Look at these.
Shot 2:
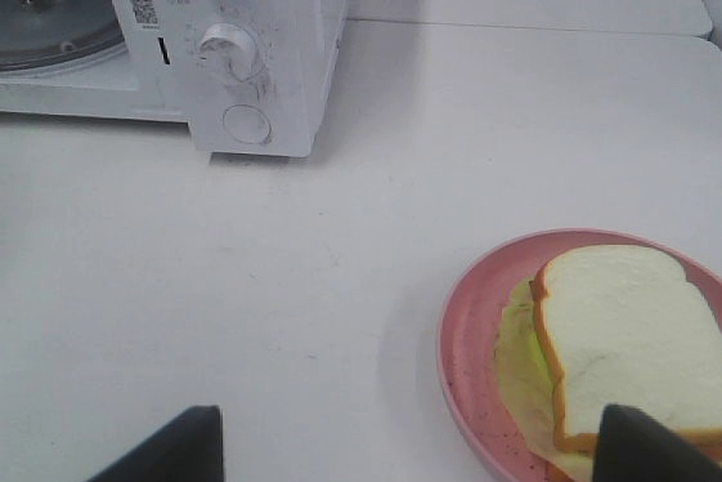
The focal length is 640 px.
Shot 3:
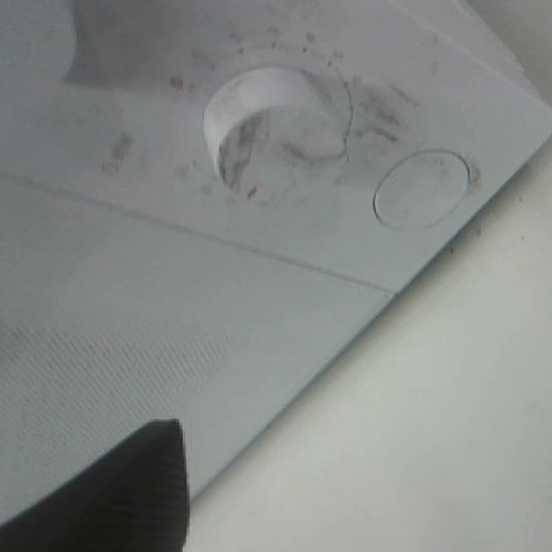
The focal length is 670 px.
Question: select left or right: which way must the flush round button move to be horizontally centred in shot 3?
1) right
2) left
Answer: 2) left

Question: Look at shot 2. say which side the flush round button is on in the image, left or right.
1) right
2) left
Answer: 2) left

